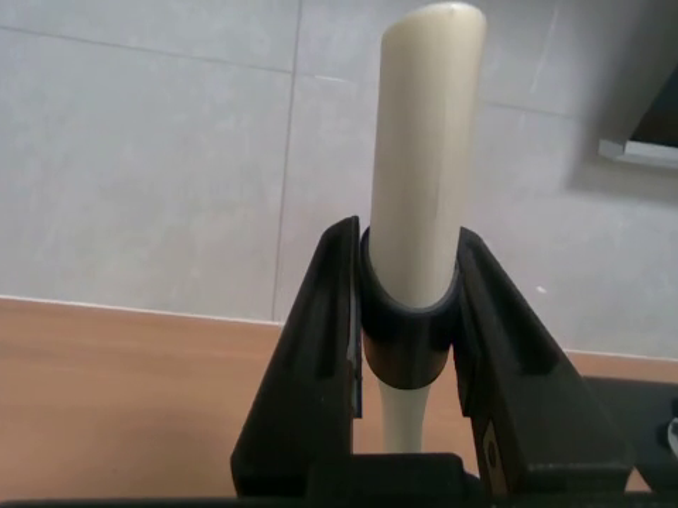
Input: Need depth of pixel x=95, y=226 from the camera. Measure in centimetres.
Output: Roughly 73.5 cm.
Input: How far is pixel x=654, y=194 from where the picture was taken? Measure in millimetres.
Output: Roughly 709 mm.
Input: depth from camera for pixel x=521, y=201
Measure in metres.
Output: Roughly 0.712 m.
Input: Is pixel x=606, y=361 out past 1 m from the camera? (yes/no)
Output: No.
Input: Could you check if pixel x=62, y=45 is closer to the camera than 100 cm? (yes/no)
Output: Yes.
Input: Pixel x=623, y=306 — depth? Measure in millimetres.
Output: Roughly 810 mm.
